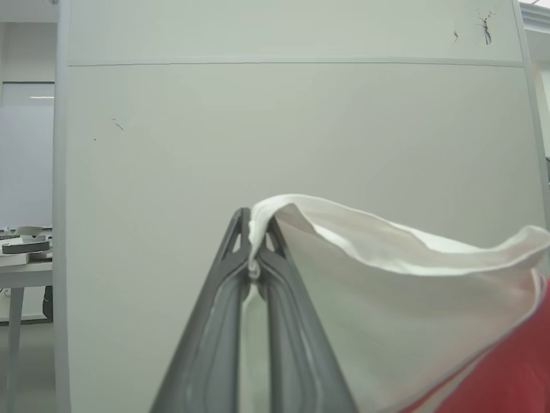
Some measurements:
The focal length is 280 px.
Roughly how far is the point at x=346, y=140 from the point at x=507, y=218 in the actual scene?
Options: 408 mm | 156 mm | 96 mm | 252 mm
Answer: 408 mm
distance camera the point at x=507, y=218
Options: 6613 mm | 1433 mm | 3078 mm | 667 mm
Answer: 667 mm
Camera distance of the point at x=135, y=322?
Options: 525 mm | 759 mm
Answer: 525 mm
